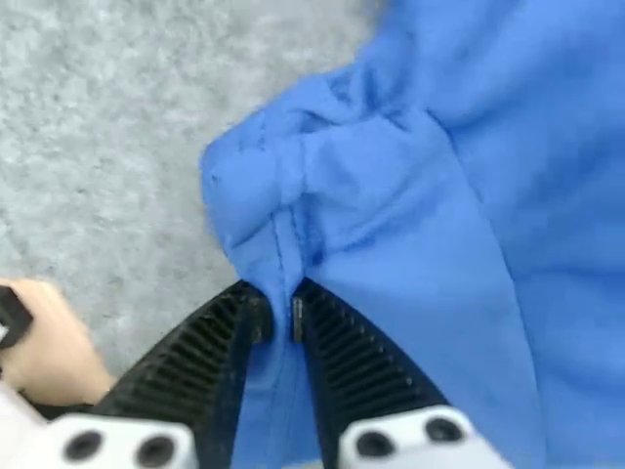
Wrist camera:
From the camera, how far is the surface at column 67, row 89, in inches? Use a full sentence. In camera coordinates, the surface at column 67, row 89 has a depth of 4.0 in.
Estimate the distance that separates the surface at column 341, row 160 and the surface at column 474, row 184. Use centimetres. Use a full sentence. As the crow flies, the surface at column 341, row 160 to the surface at column 474, row 184 is 3.4 cm.
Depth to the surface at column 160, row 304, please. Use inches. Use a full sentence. Relative to the camera, the surface at column 160, row 304 sits at a depth of 5.1 in.
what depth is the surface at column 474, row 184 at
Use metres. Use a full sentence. The depth of the surface at column 474, row 184 is 0.111 m.
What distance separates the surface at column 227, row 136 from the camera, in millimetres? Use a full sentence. The surface at column 227, row 136 sits 105 mm from the camera.
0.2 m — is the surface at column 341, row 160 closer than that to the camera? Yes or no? Yes.
